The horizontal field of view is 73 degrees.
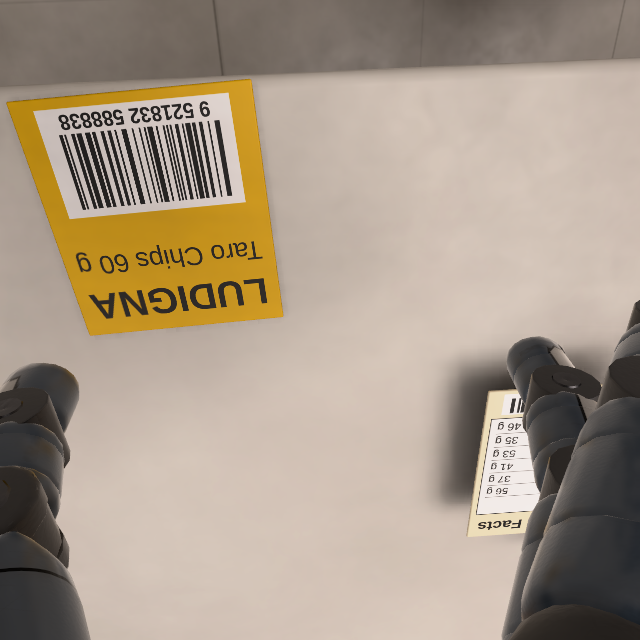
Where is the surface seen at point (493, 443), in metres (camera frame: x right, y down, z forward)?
(0.122, 0.086, 0.301)

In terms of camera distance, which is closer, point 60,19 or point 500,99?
point 500,99

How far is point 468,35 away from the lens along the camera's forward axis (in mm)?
857

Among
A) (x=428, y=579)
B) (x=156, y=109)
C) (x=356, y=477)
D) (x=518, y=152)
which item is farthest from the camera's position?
(x=428, y=579)

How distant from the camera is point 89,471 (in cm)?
34.0

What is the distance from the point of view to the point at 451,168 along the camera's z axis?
25.3cm

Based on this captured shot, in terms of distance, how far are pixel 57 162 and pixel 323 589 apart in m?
0.42

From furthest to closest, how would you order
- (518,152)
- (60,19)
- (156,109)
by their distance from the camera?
1. (60,19)
2. (518,152)
3. (156,109)

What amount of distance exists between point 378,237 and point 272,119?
3.61 inches

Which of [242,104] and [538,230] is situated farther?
[538,230]

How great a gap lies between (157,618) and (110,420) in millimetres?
243

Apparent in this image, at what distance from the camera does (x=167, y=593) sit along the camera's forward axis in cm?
40.8

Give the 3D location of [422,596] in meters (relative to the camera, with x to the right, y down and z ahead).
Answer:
(0.102, 0.275, 0.429)

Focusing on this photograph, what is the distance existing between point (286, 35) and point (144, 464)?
842 millimetres

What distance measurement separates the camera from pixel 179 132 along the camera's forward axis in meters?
0.24

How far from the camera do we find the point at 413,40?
85.7 cm

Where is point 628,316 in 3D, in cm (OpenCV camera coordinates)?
(21.6, -0.2, 30.2)

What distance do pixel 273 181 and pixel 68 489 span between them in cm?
29.5

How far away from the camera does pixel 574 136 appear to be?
0.25 metres

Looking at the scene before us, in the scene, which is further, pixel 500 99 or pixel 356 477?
pixel 356 477

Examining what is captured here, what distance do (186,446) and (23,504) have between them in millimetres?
268

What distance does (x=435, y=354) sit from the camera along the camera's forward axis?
308 millimetres

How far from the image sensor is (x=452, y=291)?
28.7 cm
